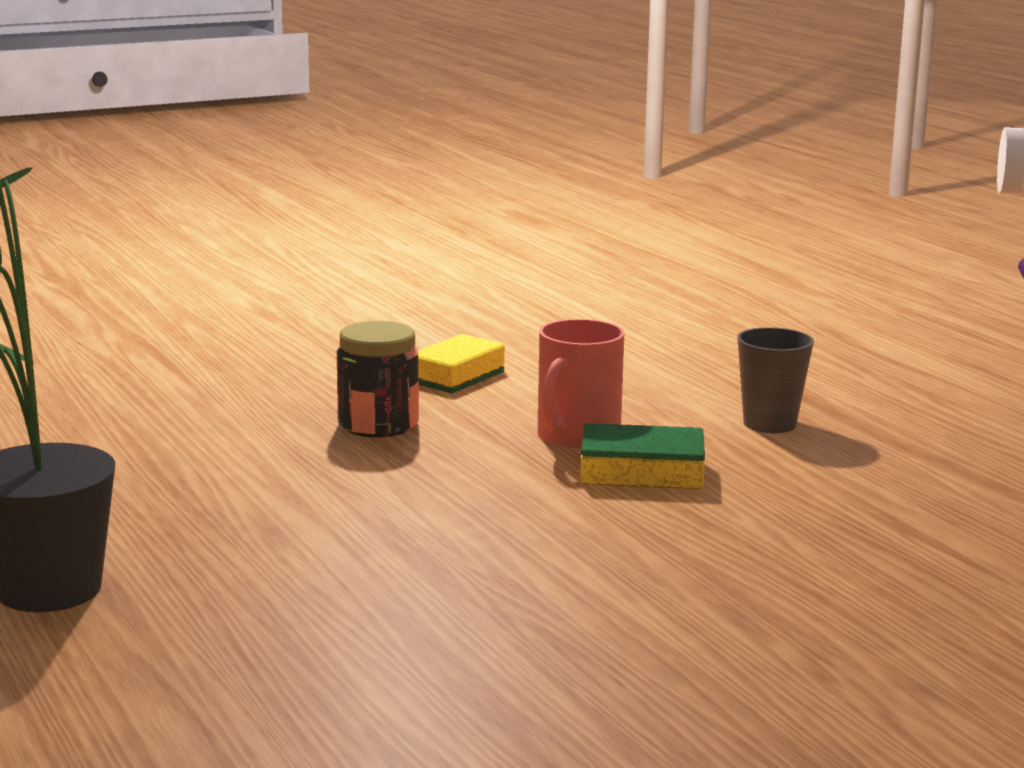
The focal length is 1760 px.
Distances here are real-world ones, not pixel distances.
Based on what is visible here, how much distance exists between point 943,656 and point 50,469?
2.201 feet

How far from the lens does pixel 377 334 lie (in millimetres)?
1659

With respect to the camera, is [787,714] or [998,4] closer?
[787,714]

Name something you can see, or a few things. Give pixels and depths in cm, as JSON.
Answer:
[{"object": "sponge", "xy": [642, 456], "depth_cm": 155.2}, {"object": "mug", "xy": [578, 378], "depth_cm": 162.7}]

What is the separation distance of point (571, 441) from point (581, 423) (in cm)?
2.0

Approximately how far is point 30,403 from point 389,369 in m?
0.42

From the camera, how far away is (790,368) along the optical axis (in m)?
1.67

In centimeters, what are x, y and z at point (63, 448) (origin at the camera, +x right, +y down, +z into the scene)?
(-34.6, 5.0, 135.9)

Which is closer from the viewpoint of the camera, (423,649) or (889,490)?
(423,649)

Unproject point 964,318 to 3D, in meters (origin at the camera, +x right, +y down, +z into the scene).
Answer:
(0.530, -0.077, 2.065)

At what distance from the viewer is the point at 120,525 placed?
1.47 m

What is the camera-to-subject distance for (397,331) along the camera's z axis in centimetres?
166.9

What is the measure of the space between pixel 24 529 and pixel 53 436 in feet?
1.29

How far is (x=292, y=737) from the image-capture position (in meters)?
1.15

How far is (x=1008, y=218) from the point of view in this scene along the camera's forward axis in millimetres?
2539

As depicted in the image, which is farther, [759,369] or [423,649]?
[759,369]

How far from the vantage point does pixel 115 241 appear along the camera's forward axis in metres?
2.35

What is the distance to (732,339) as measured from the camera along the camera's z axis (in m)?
1.98
